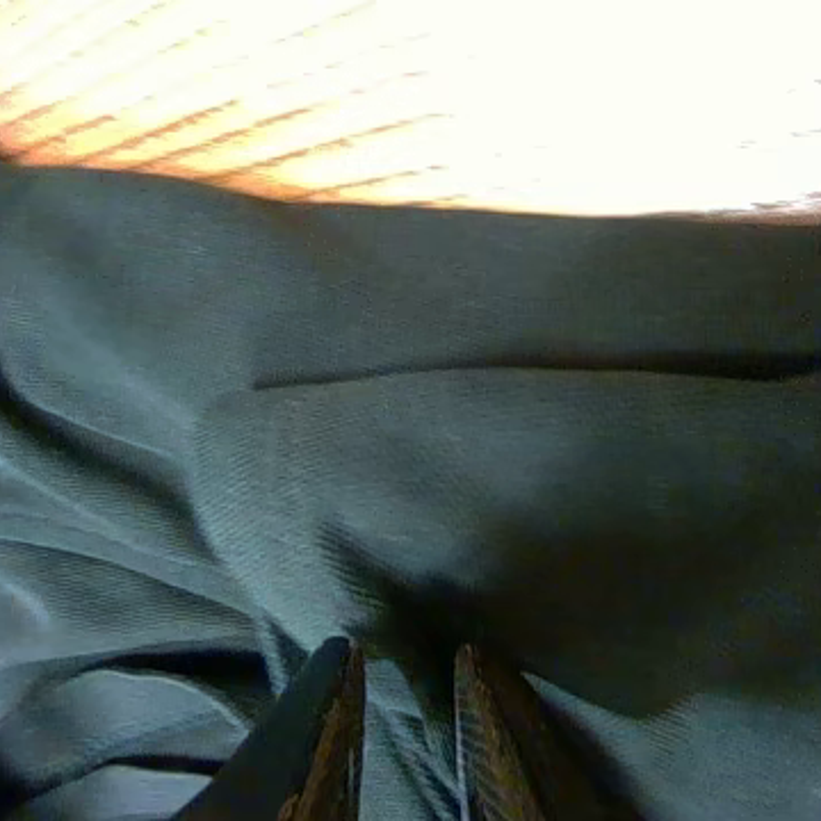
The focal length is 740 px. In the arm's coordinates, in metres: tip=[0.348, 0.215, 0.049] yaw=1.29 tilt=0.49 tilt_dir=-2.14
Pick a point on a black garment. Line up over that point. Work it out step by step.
Black garment: pixel (714, 459)
Where the gripper would land: (463, 608)
Error right in the picture: about 0.030 m
Error up in the picture: about 0.024 m
Picture right, in the arm's axes = (cos(yaw), sin(yaw)) = (cos(1.29), sin(1.29)) = (0.277, 0.961)
Picture up, in the arm's axes = (-sin(yaw), cos(yaw)) = (-0.961, 0.277)
Move = error right * picture right + error up * picture up = 0.030 * (0.277, 0.961) + 0.024 * (-0.961, 0.277) = (-0.015, 0.035) m
New position = tip + move = (0.348, 0.215) + (-0.015, 0.035) = (0.333, 0.250) m
Distance to move = sqrt((-0.015)^2 + 0.035^2) = 0.038 m
Lined up already (within 0.02 m)? 0.038 >= 0.02, so no
